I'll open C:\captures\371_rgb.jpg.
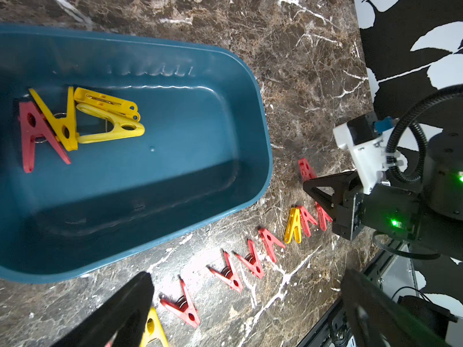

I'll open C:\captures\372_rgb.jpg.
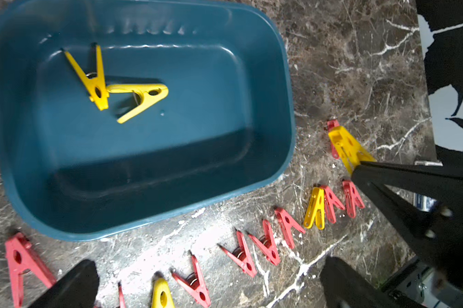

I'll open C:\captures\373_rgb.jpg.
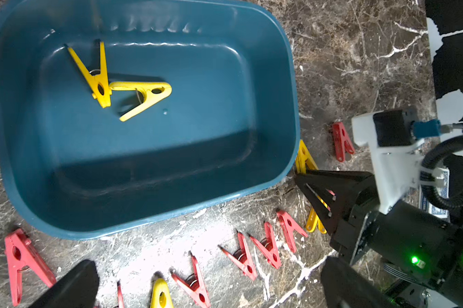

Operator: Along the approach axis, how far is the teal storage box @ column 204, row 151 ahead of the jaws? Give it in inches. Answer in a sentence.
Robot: I'd say 6.6 in.
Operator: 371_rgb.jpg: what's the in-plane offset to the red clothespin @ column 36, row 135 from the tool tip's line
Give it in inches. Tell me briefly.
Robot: About 7.2 in left and 1.4 in up.
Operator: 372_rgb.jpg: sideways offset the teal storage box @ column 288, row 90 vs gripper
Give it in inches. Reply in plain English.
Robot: 3.3 in right to line up with the teal storage box @ column 288, row 90.
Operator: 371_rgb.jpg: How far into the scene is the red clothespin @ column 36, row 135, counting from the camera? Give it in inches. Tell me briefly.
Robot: Depth: 6.7 in.
